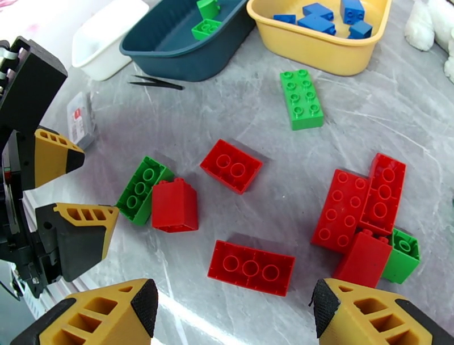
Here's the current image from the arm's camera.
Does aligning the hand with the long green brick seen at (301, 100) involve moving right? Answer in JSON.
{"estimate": true}
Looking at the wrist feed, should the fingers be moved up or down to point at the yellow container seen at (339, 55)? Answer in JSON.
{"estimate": "up"}
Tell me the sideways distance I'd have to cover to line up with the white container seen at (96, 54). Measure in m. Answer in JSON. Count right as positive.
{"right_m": -0.209}
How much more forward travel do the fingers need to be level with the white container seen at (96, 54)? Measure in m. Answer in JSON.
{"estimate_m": 0.277}
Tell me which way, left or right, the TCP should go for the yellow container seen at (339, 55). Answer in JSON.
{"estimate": "right"}
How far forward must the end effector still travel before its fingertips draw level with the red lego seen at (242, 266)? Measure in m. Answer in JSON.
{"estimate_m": 0.069}
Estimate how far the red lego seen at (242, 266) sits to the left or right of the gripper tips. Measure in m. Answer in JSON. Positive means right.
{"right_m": 0.005}
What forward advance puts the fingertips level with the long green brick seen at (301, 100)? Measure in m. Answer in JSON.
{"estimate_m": 0.169}
